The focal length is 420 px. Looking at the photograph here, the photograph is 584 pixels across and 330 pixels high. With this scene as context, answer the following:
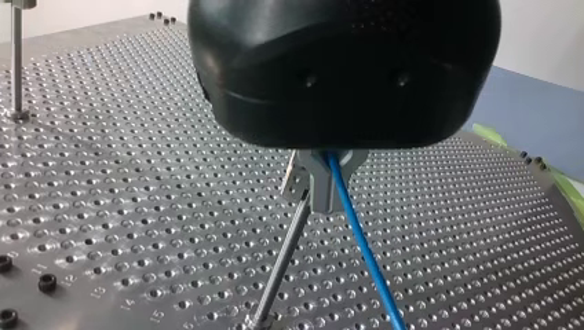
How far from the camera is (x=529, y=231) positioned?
53.2cm

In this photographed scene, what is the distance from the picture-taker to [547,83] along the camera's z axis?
120.8 centimetres

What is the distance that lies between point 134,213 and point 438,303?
0.263 m

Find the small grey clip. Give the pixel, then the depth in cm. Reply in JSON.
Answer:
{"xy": [296, 180], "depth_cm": 22.2}

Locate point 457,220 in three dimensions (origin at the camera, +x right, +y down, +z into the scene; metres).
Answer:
(0.191, 0.055, 0.495)

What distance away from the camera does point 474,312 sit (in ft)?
1.188

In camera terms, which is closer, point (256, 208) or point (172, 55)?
point (256, 208)

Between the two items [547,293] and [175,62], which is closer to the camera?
[547,293]

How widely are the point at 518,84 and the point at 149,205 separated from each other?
1128 millimetres

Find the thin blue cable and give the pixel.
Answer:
(361, 241)

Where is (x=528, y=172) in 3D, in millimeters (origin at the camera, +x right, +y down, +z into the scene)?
(408, -3, 738)

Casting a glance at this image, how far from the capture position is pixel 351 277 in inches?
13.99

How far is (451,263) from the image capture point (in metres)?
0.416

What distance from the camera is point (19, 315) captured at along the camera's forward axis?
0.772 feet

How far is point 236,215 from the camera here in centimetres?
37.3

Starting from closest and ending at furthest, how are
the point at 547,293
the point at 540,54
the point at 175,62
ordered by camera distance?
the point at 547,293, the point at 175,62, the point at 540,54

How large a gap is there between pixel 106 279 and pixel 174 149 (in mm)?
185

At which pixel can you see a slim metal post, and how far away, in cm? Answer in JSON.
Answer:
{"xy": [278, 268], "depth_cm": 25.6}

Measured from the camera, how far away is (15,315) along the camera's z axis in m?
0.232

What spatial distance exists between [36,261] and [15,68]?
0.200 metres
